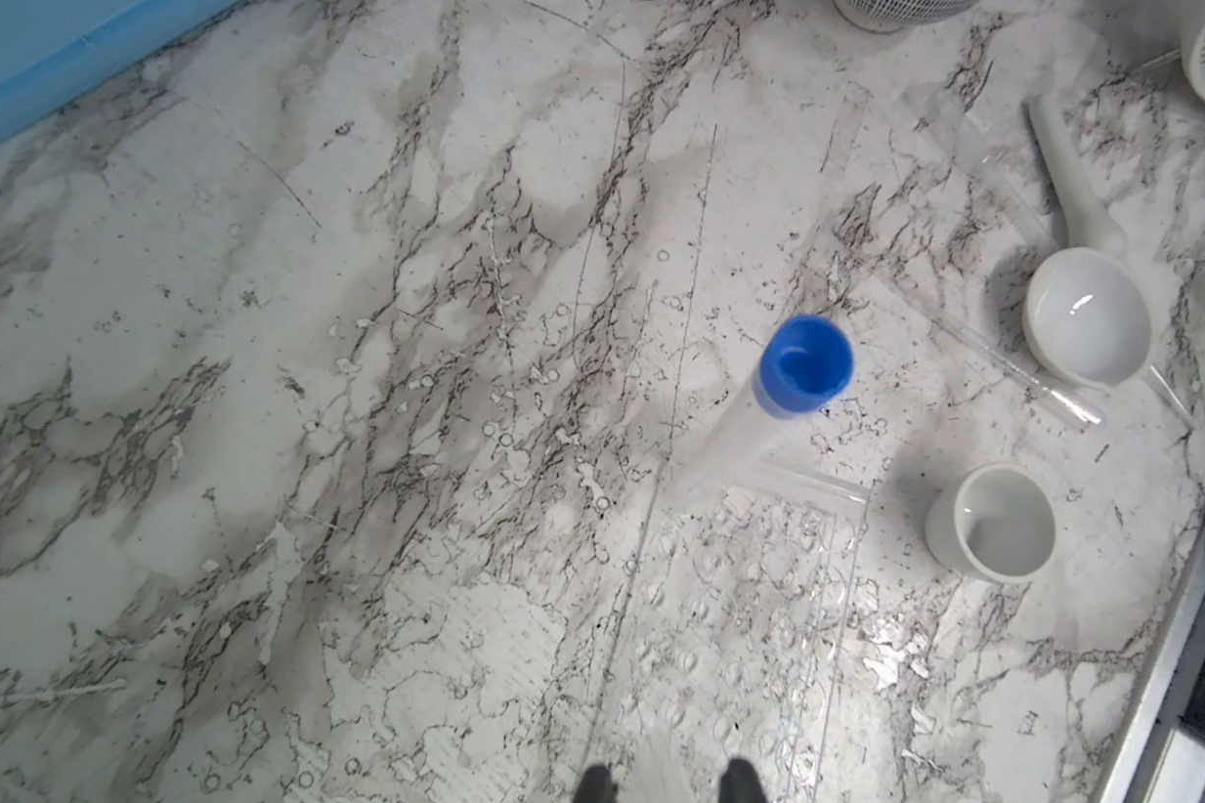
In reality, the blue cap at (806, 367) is 16mm wide.
